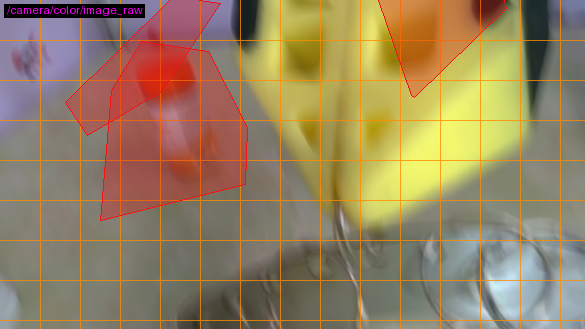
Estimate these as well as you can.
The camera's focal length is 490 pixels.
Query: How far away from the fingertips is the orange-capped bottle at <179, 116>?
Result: 0.361 metres.
